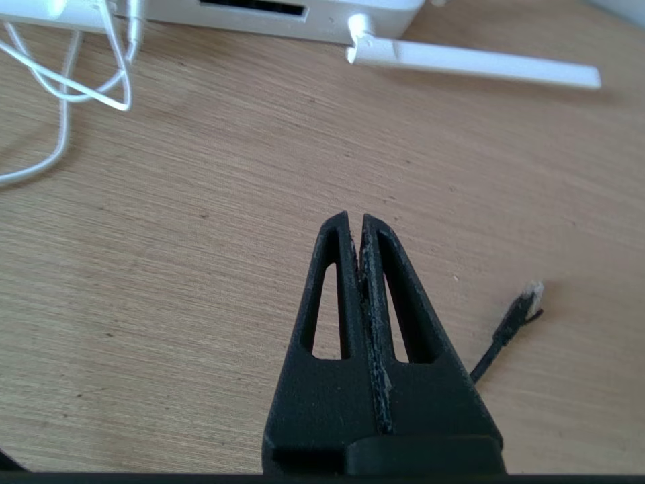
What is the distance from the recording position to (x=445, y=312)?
0.754ft

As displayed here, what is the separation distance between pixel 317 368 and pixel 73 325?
153mm

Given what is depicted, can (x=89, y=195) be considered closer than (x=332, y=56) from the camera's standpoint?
Yes

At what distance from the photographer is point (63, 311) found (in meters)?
0.190

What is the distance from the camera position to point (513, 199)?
0.840 feet

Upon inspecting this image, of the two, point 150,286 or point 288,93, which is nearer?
point 150,286

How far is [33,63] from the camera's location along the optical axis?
0.670 ft

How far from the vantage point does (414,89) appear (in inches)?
10.17

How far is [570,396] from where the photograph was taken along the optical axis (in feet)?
0.768

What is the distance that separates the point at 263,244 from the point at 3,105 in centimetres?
13.8

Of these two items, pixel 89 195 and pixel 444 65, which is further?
pixel 444 65

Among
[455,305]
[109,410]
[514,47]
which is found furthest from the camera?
[514,47]

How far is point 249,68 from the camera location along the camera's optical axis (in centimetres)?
23.8

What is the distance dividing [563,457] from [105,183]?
0.267 meters

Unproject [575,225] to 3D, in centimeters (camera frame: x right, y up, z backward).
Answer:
(15.0, 1.0, -26.3)

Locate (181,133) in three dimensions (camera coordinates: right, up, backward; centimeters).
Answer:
(-7.2, 5.5, -22.1)

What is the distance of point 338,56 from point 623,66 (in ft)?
0.686

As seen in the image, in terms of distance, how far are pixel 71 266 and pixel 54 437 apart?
0.237 ft

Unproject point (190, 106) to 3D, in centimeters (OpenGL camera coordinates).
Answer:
(-6.8, 7.0, -22.5)

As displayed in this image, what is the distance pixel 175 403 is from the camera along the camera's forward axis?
19.1 centimetres

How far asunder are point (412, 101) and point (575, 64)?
110mm

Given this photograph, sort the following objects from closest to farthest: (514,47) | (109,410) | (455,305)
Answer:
(109,410) < (455,305) < (514,47)

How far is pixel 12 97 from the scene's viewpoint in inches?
8.10
